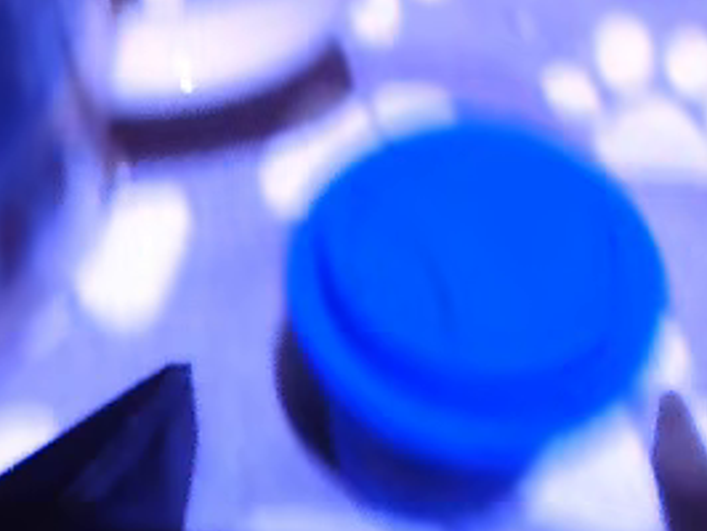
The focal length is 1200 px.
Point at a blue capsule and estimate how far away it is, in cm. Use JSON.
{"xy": [474, 309], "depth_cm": 10.8}
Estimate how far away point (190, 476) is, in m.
0.125
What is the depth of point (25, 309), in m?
0.141
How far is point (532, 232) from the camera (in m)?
0.114
